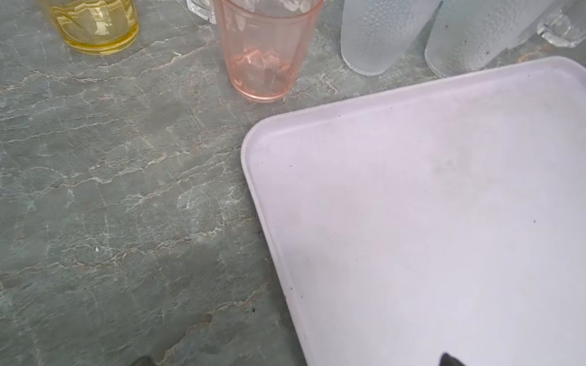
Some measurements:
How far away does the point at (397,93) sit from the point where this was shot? Around 26.5 cm.
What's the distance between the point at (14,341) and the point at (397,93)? Around 30.2 cm.
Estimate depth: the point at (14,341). Around 15.8 cm.
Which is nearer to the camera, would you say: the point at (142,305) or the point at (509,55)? The point at (142,305).
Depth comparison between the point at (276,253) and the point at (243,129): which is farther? The point at (243,129).
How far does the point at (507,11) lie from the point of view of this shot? Around 22.9 cm.
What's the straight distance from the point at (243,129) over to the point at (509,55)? Around 30.8 cm.
